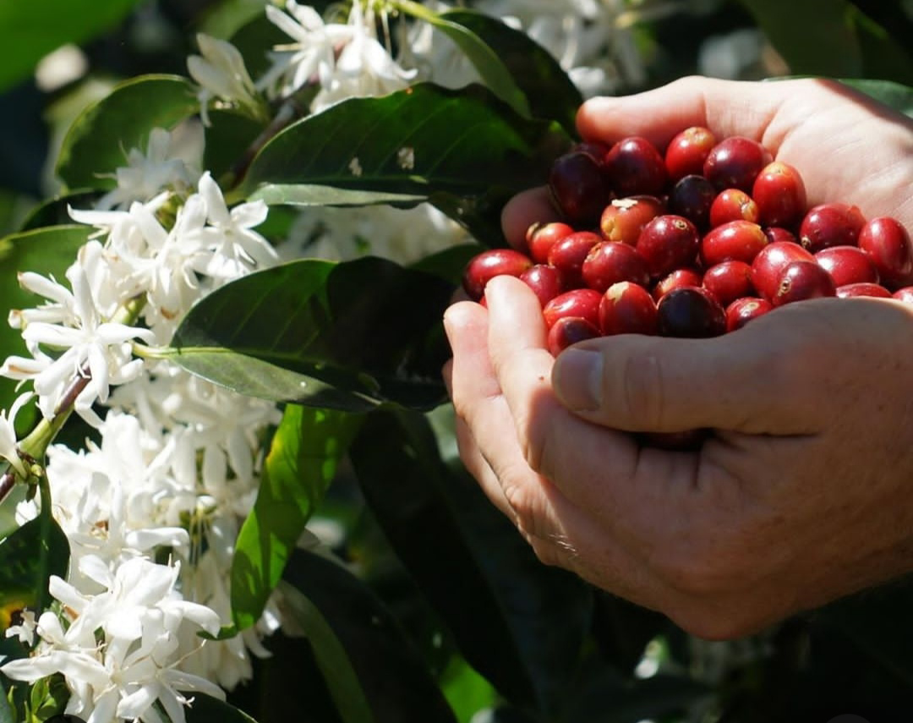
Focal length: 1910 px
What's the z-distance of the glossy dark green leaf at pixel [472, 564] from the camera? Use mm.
About 500 mm.
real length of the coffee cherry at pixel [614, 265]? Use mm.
About 16 mm.
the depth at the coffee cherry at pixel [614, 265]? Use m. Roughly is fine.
About 0.47 m.
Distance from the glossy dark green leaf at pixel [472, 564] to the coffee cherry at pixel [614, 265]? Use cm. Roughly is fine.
About 9 cm.
